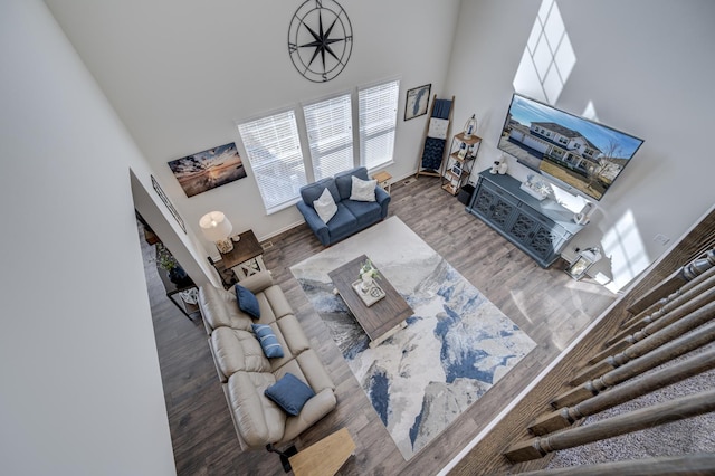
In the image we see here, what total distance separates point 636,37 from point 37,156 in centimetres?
505

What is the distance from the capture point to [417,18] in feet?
14.4

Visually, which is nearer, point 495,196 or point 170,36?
point 170,36

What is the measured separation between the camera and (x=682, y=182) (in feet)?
10.7

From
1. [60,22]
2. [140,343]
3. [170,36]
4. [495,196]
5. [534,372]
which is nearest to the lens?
[140,343]

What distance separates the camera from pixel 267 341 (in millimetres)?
3311

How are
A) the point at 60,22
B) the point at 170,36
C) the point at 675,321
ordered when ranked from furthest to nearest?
the point at 170,36 → the point at 60,22 → the point at 675,321

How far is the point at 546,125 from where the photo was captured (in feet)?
13.6

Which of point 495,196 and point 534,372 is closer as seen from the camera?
point 534,372

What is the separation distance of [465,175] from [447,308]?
9.47 feet

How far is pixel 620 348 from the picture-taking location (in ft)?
3.35

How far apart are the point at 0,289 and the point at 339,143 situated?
15.3 feet

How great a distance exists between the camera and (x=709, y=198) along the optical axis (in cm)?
314

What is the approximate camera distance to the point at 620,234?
3.96 metres

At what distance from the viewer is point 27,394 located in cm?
67

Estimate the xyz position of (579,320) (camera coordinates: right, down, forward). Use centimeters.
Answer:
(306, 113, 402)

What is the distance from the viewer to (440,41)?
4.86 meters

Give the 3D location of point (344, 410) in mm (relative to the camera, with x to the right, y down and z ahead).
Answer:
(-148, 1983, 3346)

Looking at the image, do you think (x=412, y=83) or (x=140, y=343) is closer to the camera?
(x=140, y=343)

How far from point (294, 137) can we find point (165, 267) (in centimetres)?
253

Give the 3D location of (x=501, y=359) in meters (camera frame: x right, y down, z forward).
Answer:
(1.83, 1.55, 3.71)

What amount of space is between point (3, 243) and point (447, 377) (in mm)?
3862

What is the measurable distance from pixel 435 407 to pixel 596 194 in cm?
352
